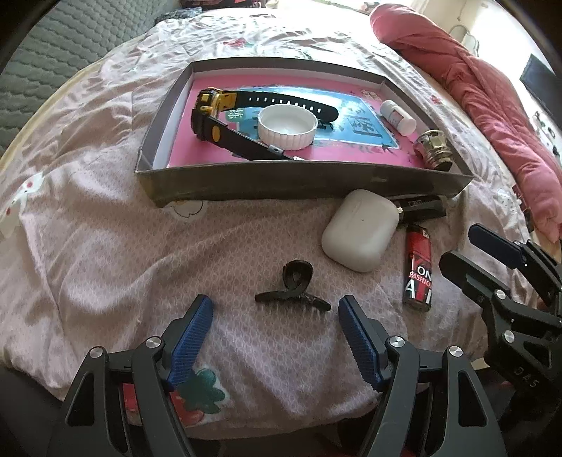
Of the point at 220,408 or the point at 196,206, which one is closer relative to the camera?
the point at 220,408

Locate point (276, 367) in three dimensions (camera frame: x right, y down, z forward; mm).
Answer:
(0, 69, 105)

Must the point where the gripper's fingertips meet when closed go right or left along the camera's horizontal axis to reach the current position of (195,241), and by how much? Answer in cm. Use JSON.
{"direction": "left", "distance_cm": 5.0}

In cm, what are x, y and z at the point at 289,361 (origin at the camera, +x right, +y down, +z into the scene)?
(0.7, 6.7, 10.8)

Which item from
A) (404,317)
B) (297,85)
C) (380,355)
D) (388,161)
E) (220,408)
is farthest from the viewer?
(297,85)

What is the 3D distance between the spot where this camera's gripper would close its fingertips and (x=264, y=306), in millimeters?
15

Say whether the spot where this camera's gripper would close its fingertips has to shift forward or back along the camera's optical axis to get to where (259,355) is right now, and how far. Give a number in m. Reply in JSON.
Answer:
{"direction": "back", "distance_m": 0.024}

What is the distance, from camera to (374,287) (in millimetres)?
130

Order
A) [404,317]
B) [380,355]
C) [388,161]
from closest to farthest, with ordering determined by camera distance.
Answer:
1. [380,355]
2. [404,317]
3. [388,161]

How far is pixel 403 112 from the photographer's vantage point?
18.9cm

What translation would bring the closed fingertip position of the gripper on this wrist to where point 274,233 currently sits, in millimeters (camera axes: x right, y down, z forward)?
(-2, -40, 7)

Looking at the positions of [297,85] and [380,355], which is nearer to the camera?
[380,355]

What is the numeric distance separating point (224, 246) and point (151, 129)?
0.11 metres

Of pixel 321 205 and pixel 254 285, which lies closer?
pixel 254 285

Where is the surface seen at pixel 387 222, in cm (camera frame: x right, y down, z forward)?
(7.4, -1.3, 13.2)

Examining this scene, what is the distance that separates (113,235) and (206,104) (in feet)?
0.37

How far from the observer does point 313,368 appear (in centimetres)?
10.7

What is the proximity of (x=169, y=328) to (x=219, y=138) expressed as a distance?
129 mm

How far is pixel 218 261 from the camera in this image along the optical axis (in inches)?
4.90

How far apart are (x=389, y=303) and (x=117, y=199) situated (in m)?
0.21

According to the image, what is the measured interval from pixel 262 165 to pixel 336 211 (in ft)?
0.20

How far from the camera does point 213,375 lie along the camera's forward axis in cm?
9.9

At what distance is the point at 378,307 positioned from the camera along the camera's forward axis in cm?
12.4

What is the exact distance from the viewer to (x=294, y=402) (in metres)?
0.10

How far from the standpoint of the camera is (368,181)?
0.467 ft

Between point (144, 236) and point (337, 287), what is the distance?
126mm

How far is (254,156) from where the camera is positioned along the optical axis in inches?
5.55
